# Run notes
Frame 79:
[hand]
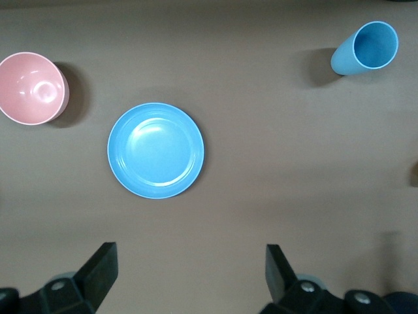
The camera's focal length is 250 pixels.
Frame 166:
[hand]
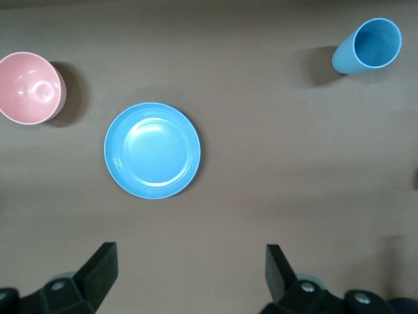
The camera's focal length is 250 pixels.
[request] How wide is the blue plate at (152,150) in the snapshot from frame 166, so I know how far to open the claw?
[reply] 20.1 cm.
